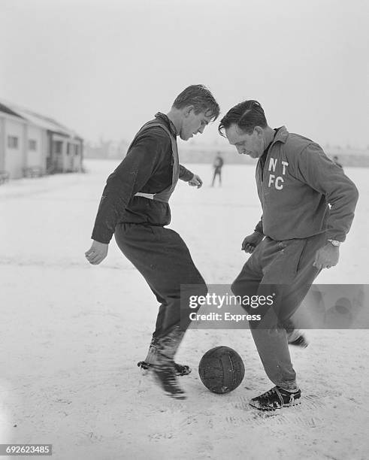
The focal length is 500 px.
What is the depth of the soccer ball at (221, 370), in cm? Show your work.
Opposite edges: (221, 345), (221, 394)
Physical size ≈ 27.3 cm
Size in pixels = 394 − 345 = 49 px
Distance from the camera = focal length × physical size ÷ size in pixels = 500 × 27.3 ÷ 49 = 278.6 cm
